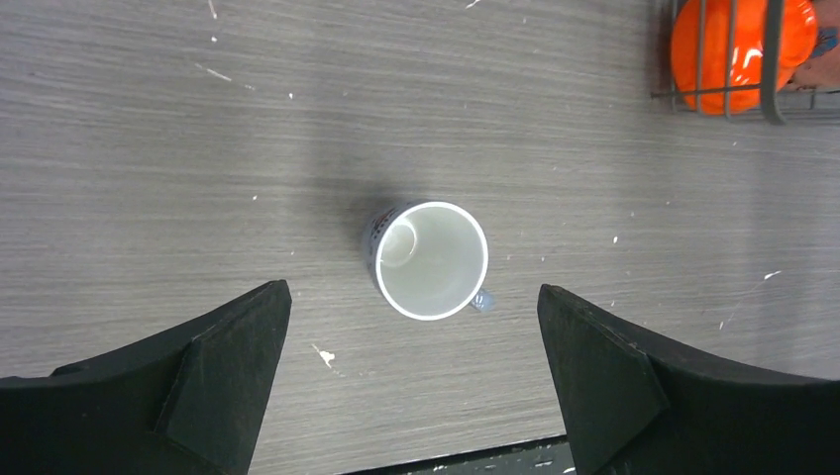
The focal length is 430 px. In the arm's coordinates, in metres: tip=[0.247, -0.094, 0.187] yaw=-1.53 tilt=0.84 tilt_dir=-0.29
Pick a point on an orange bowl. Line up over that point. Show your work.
Orange bowl: pixel (715, 29)
Going straight down, the gripper lands at: (334, 243)
Error right in the image ≈ 0.288 m
Error up in the image ≈ 0.164 m
Image right, in the arm's axes = (cos(yaw), sin(yaw)) = (cos(-1.53), sin(-1.53)) = (0.041, -0.999)
Image up, in the arm's axes = (-sin(yaw), cos(yaw)) = (0.999, 0.041)
Move = error right × image right + error up × image up = 0.288 × (0.041, -0.999) + 0.164 × (0.999, 0.041) = (0.176, -0.281) m
New position = tip + move = (0.247, -0.094) + (0.176, -0.281) = (0.423, -0.375) m
Distance to move = √(0.176² + (-0.281)²) = 0.332 m
Already lined up (within 0.02 m)? 0.332 ≥ 0.02, so no
